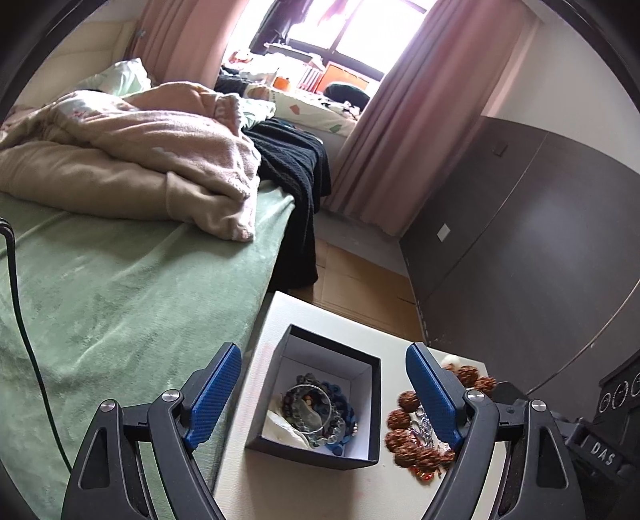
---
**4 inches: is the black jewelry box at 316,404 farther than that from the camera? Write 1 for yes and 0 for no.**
1

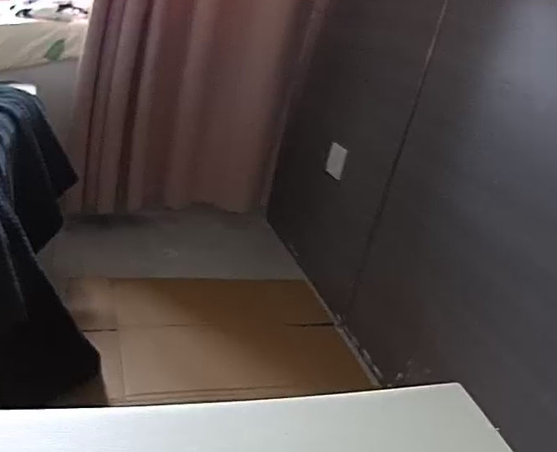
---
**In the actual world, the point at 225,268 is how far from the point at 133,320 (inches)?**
About 14.7 inches.

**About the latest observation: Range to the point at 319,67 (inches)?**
About 60.2 inches.

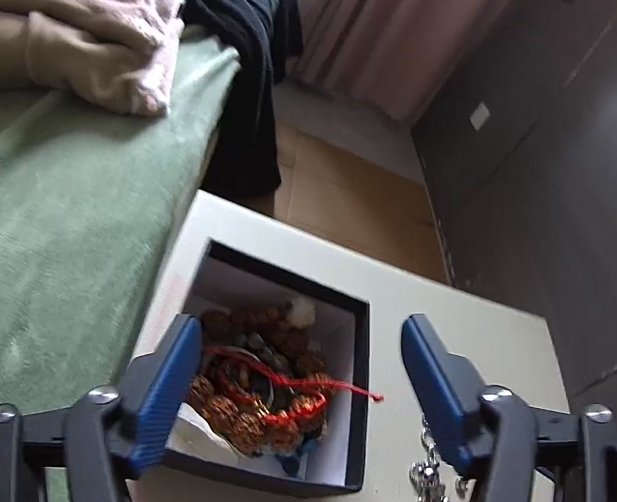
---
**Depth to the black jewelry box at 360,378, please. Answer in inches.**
About 7.7 inches.

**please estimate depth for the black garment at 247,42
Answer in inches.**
About 21.0 inches.

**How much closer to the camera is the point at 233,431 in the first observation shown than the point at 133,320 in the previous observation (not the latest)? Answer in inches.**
38.2 inches.

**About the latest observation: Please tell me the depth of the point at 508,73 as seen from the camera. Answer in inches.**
About 43.1 inches.

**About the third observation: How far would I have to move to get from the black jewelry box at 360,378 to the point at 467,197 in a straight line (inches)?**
About 44.4 inches.

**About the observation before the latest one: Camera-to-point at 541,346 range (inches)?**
About 27.4 inches.

